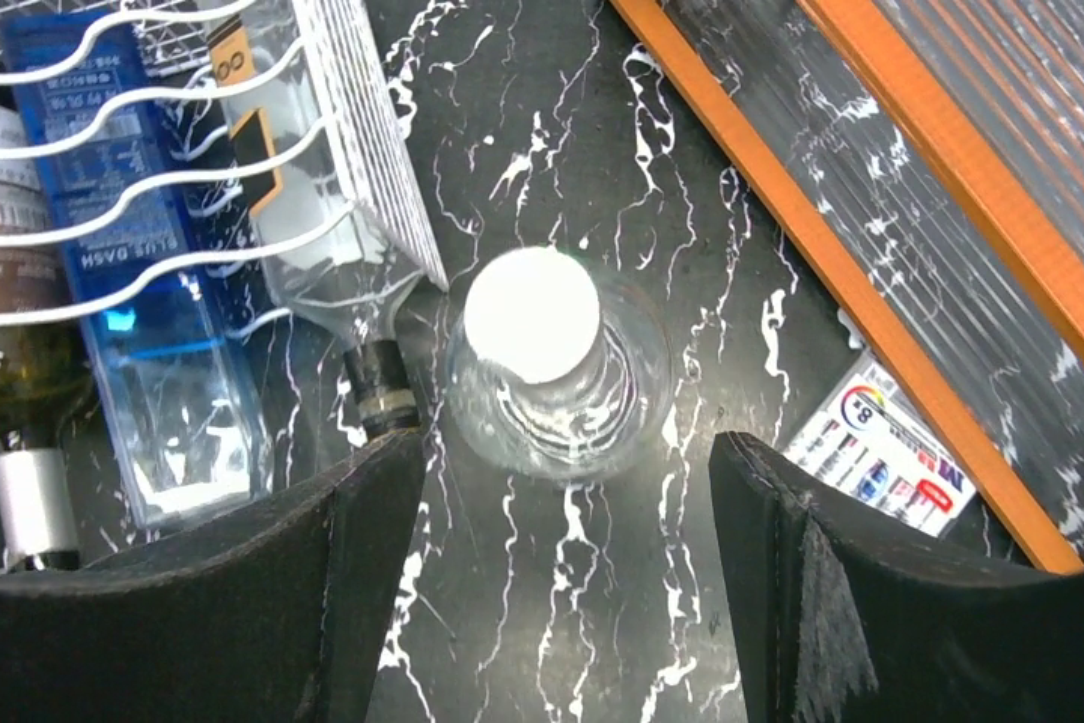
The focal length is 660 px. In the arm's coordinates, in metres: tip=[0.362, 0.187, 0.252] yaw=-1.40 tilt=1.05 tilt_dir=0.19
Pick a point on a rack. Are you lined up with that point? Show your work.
Rack: pixel (331, 45)
Where the gripper would land if lowered vertically: (598, 471)
Error right in the image ≈ -0.108 m
Error up in the image ≈ 0.175 m
Image right, in the arm's axes = (cos(yaw), sin(yaw)) = (cos(-1.40), sin(-1.40)) = (0.170, -0.985)
Image up, in the arm's axes = (-sin(yaw), cos(yaw)) = (0.985, 0.170)
Move = error right × image right + error up × image up = -0.108 × (0.170, -0.985) + 0.175 × (0.985, 0.170) = (0.154, 0.136) m
New position = tip + move = (0.362, 0.187) + (0.154, 0.136) = (0.516, 0.323) m
Distance to move = √(0.154² + 0.136²) = 0.205 m
Lined up (within 0.02 m)? 0.205 ≥ 0.02, so no
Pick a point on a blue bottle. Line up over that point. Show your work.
Blue bottle: pixel (172, 380)
Where the gripper would land if lowered vertically: (598, 471)
Error right in the image ≈ -0.209 m
Error up in the image ≈ 0.044 m
Image right, in the arm's axes = (cos(yaw), sin(yaw)) = (cos(-1.40), sin(-1.40)) = (0.170, -0.985)
Image up, in the arm's axes = (-sin(yaw), cos(yaw)) = (0.985, 0.170)
Move = error right × image right + error up × image up = -0.209 × (0.170, -0.985) + 0.044 × (0.985, 0.170) = (0.008, 0.213) m
New position = tip + move = (0.362, 0.187) + (0.008, 0.213) = (0.370, 0.400) m
Distance to move = √(0.008² + 0.213²) = 0.213 m
Lined up already (within 0.02 m)? 0.213 ≥ 0.02, so no
